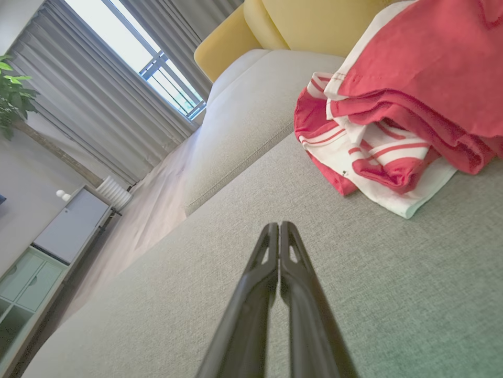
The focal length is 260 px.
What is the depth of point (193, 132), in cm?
357.9
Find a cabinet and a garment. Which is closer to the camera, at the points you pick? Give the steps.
Cabinet: at (71, 225), depth ≈ 227.7 cm
Garment: at (433, 105), depth ≈ 15.1 cm
Depths: 15.1 < 227.7
Closer: garment
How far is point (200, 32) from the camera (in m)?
2.993
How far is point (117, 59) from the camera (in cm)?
300.6
